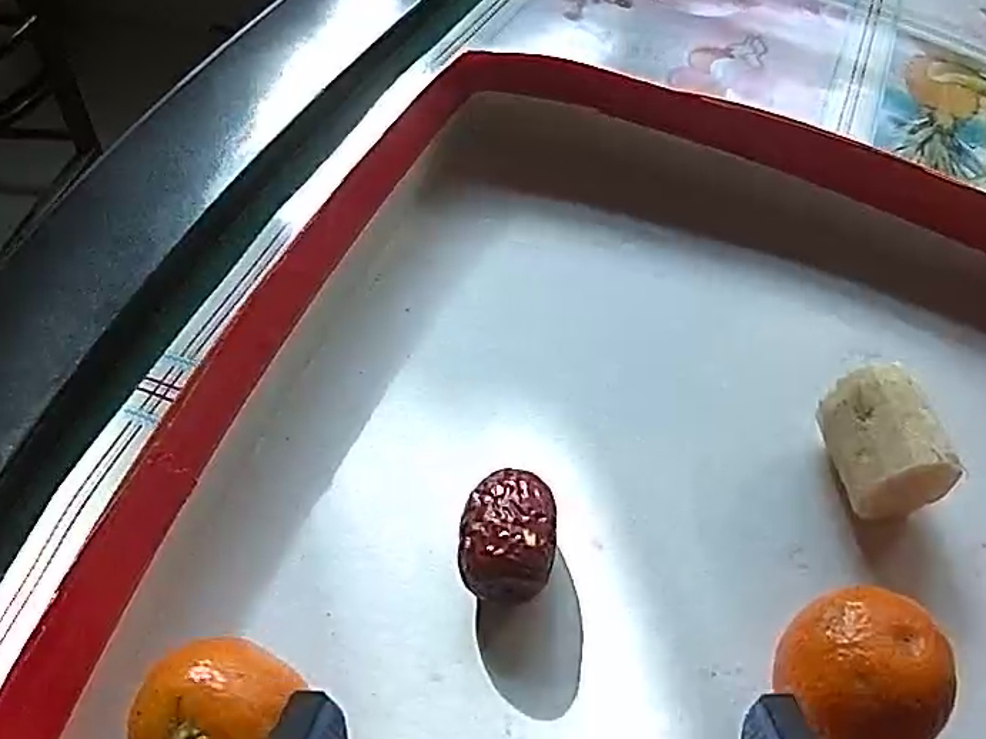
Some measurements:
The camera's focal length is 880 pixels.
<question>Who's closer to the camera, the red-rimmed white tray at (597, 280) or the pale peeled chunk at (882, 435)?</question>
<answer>The pale peeled chunk.</answer>
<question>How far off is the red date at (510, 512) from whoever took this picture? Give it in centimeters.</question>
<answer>17.9 centimeters.</answer>
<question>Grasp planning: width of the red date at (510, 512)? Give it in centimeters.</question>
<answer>1.9 centimeters.</answer>
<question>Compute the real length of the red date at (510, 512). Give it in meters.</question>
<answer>0.028 meters.</answer>
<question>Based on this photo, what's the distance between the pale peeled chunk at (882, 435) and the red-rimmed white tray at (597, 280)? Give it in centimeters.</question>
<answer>9.1 centimeters.</answer>
